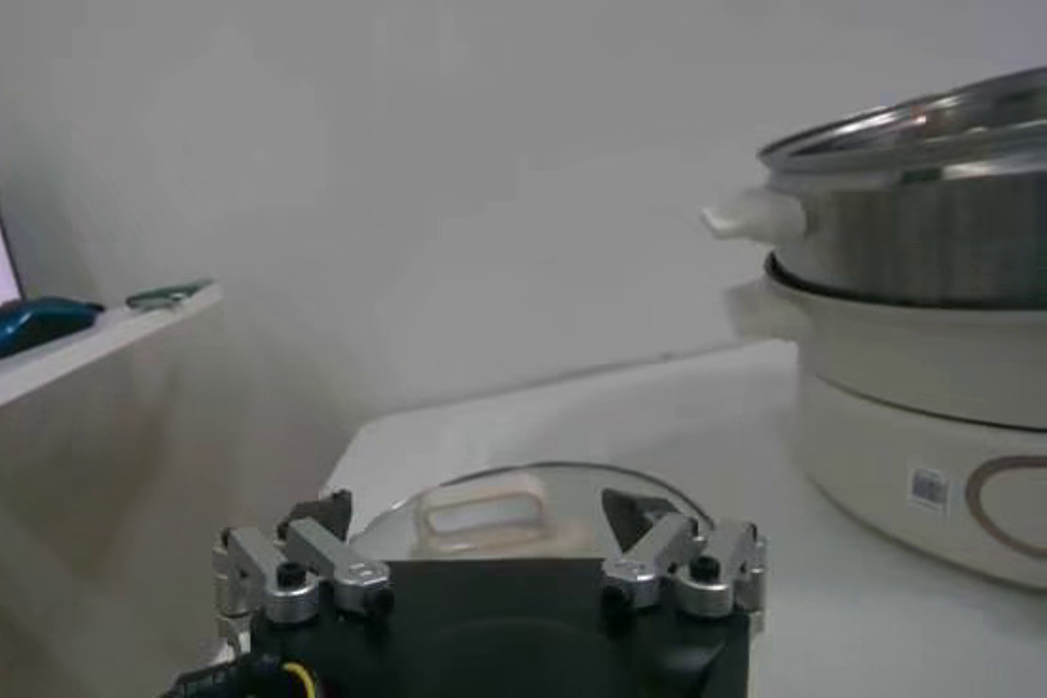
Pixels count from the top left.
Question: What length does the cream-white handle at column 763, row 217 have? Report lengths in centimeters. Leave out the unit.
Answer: 5.8

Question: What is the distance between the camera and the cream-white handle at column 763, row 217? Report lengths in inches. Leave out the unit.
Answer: 13.6

